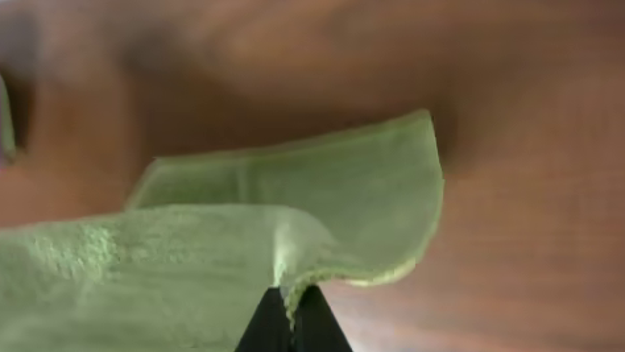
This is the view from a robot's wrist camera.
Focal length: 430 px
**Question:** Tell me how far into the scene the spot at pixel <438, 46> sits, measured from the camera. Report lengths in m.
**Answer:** I'd say 0.314 m.

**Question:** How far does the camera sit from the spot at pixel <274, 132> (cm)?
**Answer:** 35.0 cm or so.

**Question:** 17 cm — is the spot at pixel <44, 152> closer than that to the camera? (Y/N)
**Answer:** N

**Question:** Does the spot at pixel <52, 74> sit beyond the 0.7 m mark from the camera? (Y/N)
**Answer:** N

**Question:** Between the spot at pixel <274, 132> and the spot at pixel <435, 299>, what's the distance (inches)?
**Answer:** My estimate is 6.8 in.

